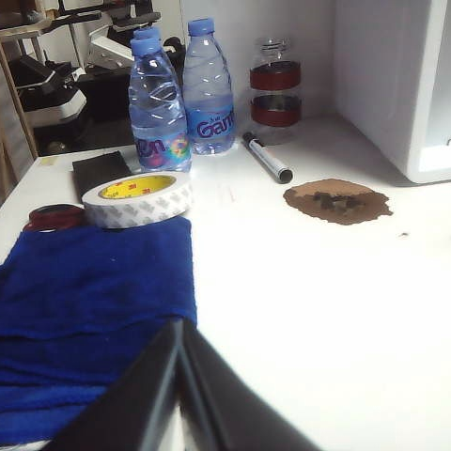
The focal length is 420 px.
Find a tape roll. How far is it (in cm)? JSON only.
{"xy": [142, 199], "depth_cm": 40.6}
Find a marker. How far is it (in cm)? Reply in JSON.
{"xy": [284, 174], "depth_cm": 48.3}
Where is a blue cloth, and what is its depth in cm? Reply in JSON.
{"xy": [31, 337], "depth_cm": 30.8}
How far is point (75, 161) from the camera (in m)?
0.603
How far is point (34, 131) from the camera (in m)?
2.783
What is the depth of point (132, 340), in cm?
29.7
